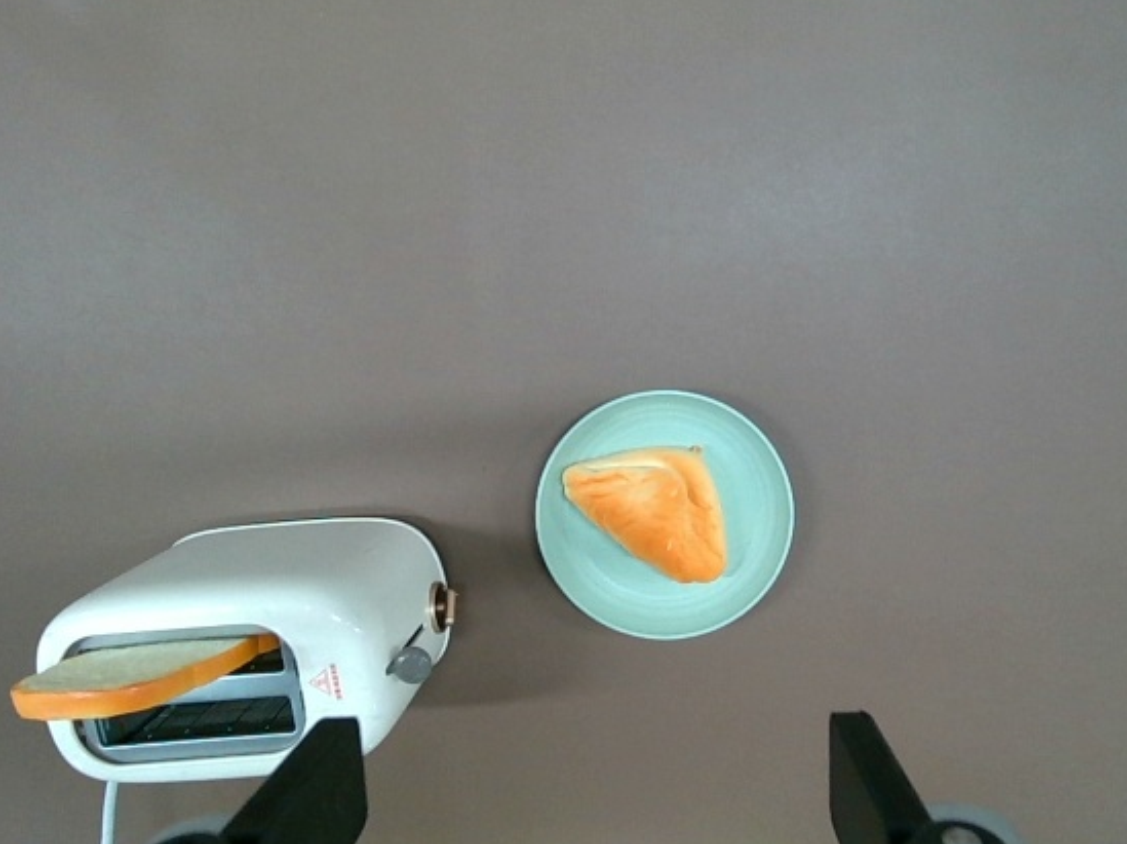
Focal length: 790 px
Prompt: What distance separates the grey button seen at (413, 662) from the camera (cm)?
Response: 50.5

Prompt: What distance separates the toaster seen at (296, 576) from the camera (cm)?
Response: 50.3

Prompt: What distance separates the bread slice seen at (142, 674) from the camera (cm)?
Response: 43.4

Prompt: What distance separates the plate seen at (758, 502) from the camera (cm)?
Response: 62.5

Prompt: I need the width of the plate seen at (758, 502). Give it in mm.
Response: 202

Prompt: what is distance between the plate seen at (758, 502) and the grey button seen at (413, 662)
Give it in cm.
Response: 28.1

